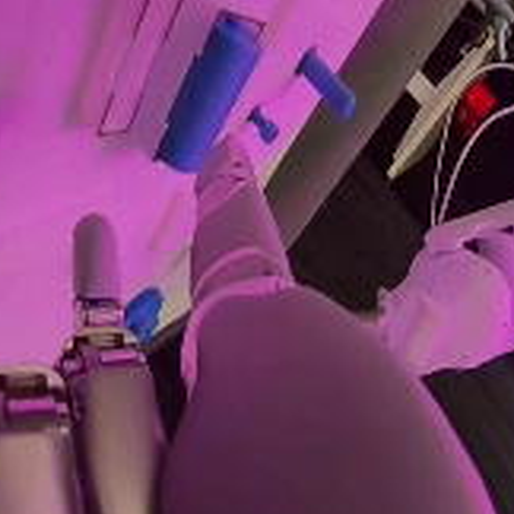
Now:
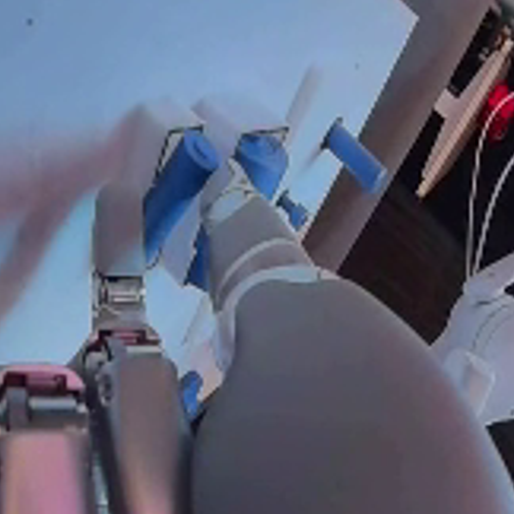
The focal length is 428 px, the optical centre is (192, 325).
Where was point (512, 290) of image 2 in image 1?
[471, 245]
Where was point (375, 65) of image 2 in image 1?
[355, 8]
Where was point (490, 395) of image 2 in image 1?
[441, 335]
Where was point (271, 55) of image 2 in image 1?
out of view
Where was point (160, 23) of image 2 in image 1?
out of view
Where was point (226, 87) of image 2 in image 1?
out of view
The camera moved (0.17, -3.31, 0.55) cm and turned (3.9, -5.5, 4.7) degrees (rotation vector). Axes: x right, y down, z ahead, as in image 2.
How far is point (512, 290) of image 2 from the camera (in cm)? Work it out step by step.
In image 1: (471, 245)
Lens distortion: too large to triangulate
Depth ≈ 30.3 cm
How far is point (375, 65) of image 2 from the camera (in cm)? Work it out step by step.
In image 1: (355, 8)
Lens distortion: too large to triangulate
Depth ≈ 27.1 cm
